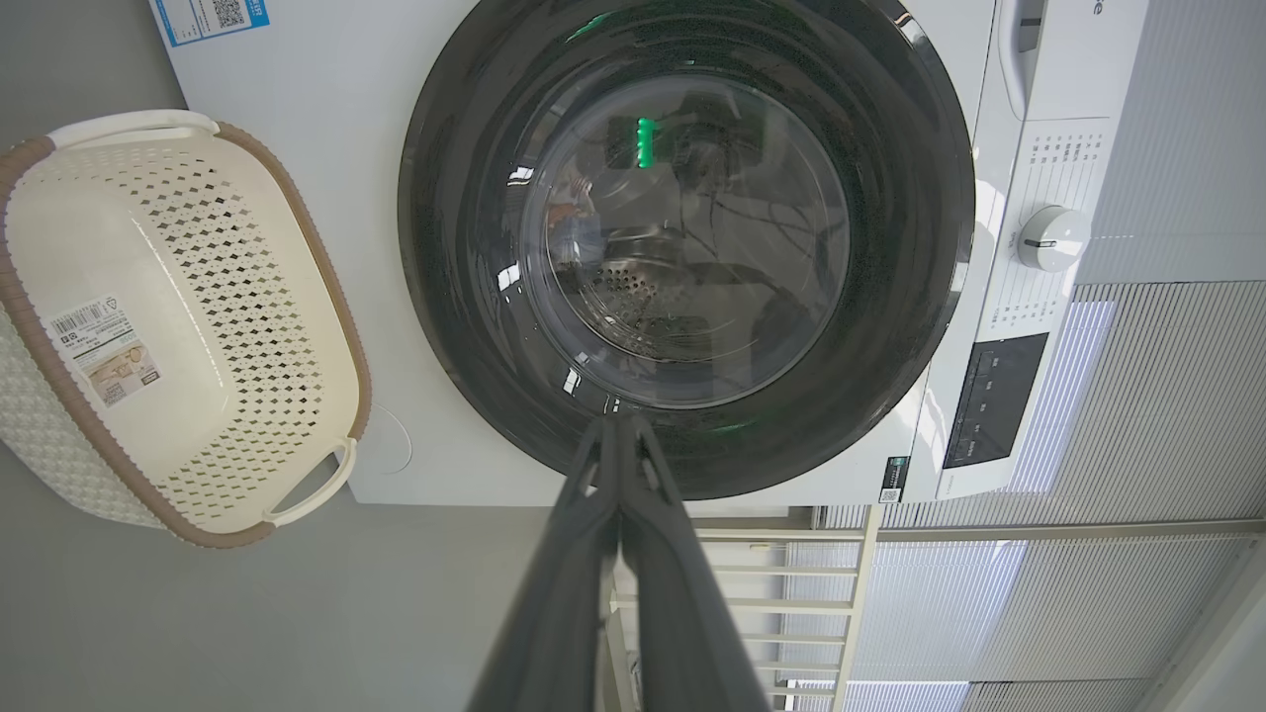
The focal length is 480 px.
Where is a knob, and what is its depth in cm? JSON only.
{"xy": [1053, 236], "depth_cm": 36.7}
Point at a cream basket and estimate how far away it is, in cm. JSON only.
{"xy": [179, 327], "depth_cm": 42.9}
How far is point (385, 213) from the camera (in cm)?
44.0
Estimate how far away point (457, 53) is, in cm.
35.1
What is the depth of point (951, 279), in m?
0.371
